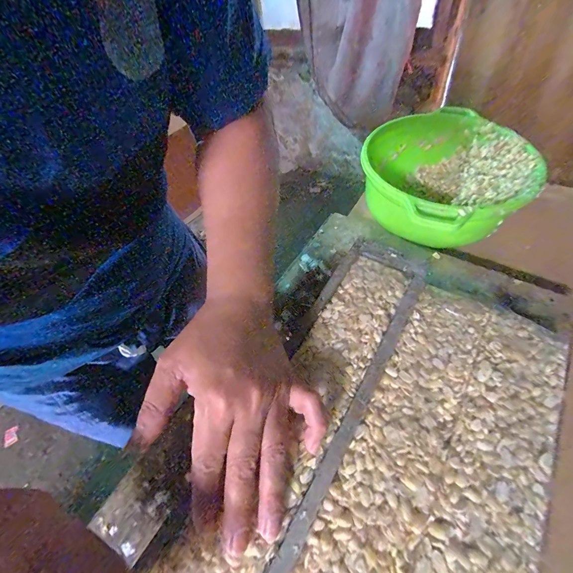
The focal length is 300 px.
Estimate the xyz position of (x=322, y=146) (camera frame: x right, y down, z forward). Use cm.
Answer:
(22.6, -88.8, 191.9)

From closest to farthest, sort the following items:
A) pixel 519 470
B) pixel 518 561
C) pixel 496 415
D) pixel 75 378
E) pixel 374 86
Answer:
pixel 518 561
pixel 519 470
pixel 496 415
pixel 75 378
pixel 374 86

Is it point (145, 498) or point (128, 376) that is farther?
point (128, 376)

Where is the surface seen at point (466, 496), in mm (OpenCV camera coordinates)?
(122, 143, 206)

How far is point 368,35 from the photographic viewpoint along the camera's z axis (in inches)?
50.79

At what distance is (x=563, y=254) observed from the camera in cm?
55.0

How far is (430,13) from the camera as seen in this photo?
1258 mm

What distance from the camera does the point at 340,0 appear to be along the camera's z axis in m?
1.24

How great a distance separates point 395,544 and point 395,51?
1621 mm

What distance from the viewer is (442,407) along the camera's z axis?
245mm

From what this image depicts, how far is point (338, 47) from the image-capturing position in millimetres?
1353

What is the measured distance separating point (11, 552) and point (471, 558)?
0.26 meters

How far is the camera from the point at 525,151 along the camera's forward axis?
0.39 metres

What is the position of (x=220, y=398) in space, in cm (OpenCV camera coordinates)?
(-4.2, 7.1, 19.4)

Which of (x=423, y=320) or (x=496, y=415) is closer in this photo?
(x=496, y=415)

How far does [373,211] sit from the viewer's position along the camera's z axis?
42.6 cm

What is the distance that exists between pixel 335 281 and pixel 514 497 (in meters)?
0.22

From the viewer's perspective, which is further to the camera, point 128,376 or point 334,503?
point 128,376

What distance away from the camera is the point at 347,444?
0.762ft

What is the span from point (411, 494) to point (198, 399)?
161 mm

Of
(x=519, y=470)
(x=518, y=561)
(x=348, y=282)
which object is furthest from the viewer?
(x=348, y=282)

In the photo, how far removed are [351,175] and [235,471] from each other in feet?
6.58
